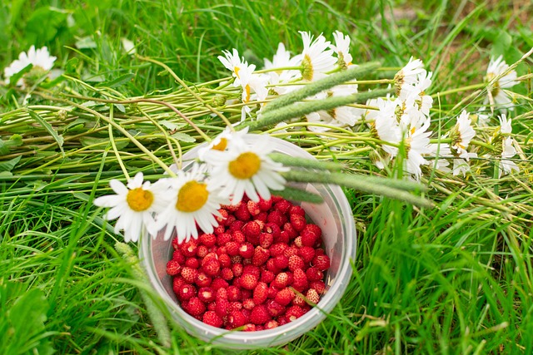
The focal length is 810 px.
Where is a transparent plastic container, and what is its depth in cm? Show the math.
Position in the image: (334, 275)
Opposite edges: (171, 310), (354, 227)
Span in pixels = √((354 − 171)² + (310 − 227)²) = 201 px
True span ≈ 11.4 cm
Distance from the camera = focal length × true span ÷ span in pixels = 810 × 11.4 ÷ 201 = 45.9 cm
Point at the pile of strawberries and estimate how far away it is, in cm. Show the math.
Position in the image: (251, 268)
Opposite edges: (175, 291), (320, 244)
Span in pixels = √((320 − 175)² + (291 − 244)²) = 152 px
True span ≈ 9.2 cm
Distance from the camera = focal length × true span ÷ span in pixels = 810 × 9.2 ÷ 152 = 49.0 cm
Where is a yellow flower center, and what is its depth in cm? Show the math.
Position in the image: (191, 196)
Opposite edges: (177, 209), (205, 184)
Span in pixels = √((205 − 177)² + (209 − 184)²) = 38 px
True span ≈ 2.0 cm
Distance from the camera = focal length × true span ÷ span in pixels = 810 × 2.0 ÷ 38 = 42.6 cm
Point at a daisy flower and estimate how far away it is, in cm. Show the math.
Position in the image: (246, 170)
Opposite edges: (206, 161), (287, 170)
Span in pixels = √((287 − 206)² + (170 − 161)²) = 81 px
True span ≈ 4.1 cm
Distance from the camera = focal length × true span ÷ span in pixels = 810 × 4.1 ÷ 81 = 41.0 cm
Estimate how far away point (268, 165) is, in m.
0.408
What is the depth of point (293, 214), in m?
0.513
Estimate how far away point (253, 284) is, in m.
0.489
